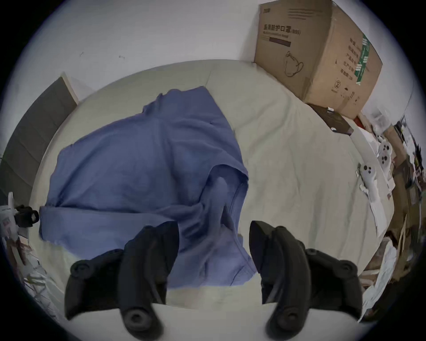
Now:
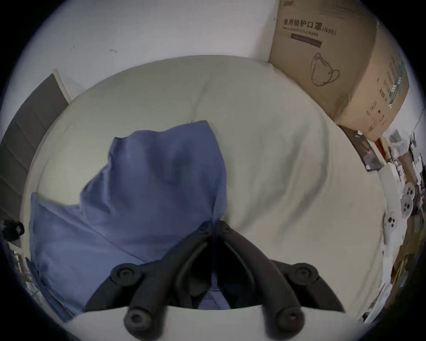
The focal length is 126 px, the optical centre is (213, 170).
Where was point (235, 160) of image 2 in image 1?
[225, 116]
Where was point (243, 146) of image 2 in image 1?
[230, 110]
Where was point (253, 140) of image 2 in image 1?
[235, 108]
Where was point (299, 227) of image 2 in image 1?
[265, 143]
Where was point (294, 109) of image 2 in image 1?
[266, 93]
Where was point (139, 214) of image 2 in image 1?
[177, 137]
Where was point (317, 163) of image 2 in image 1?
[277, 118]
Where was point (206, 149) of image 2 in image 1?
[210, 111]
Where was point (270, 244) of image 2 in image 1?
[248, 148]
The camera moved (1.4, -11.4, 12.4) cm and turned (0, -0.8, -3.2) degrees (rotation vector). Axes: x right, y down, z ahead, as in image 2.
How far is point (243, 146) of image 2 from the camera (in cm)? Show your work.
Match in image 1: (230, 110)
Lens distortion: too large to triangulate
Depth ≈ 16.4 cm
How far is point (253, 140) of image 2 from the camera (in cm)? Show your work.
Match in image 1: (235, 108)
Lens distortion: too large to triangulate
Depth ≈ 16.9 cm
